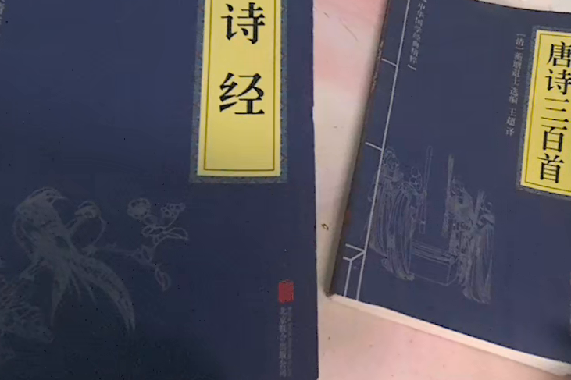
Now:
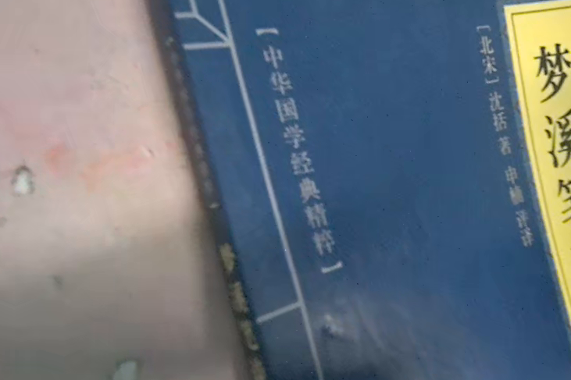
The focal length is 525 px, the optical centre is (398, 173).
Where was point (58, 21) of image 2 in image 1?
out of view
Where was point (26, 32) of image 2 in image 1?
out of view
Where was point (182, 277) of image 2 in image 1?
out of view
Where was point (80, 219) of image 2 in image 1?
out of view
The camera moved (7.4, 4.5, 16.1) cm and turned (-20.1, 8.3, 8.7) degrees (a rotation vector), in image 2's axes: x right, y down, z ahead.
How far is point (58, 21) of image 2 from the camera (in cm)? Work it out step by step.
In image 1: out of view, so can't triangulate
Estimated depth ~ 9.3 cm
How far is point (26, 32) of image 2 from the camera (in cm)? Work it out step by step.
In image 1: out of view, so can't triangulate
Estimated depth ~ 9.0 cm
